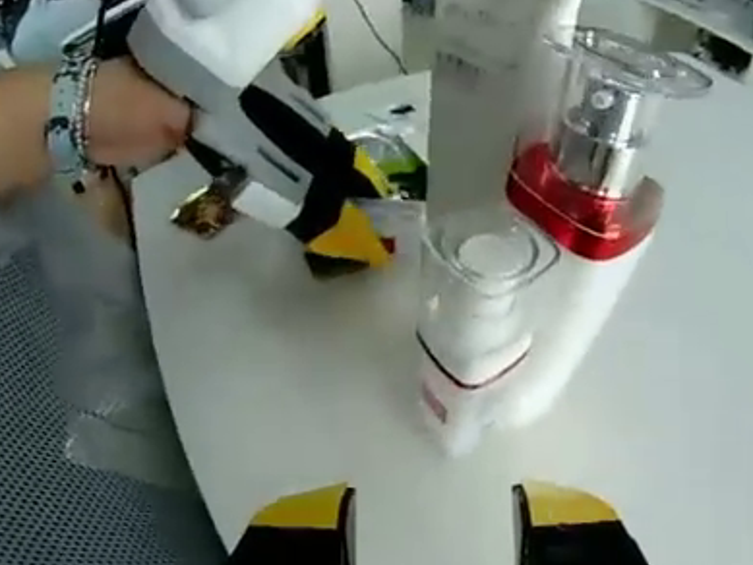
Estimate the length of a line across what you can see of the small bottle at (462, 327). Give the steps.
Physical size ≈ 3.3 cm
Edges: (421, 315), (531, 347)
Size in the image = √((531 − 421)² + (347 − 315)²) = 115 px
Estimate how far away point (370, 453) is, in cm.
18.1
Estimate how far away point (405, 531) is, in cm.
15.9
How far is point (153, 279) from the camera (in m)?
0.241
